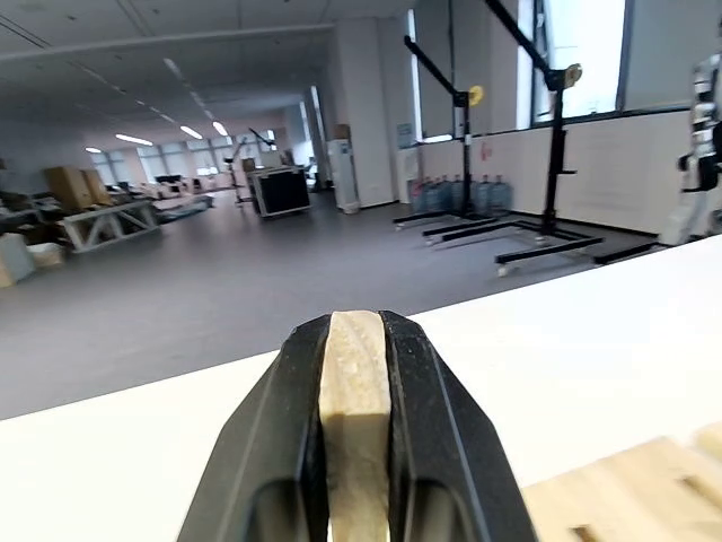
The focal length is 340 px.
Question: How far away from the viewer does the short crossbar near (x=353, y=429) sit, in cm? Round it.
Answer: ~6 centimetres

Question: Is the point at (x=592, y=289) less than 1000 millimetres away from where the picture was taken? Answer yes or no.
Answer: yes

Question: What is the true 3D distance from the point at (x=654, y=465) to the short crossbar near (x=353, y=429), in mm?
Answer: ~286 millimetres

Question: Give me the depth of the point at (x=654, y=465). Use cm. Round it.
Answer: ~24 centimetres

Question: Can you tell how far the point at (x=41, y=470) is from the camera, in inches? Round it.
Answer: ~14 inches

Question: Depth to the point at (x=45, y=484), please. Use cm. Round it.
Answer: ~34 centimetres

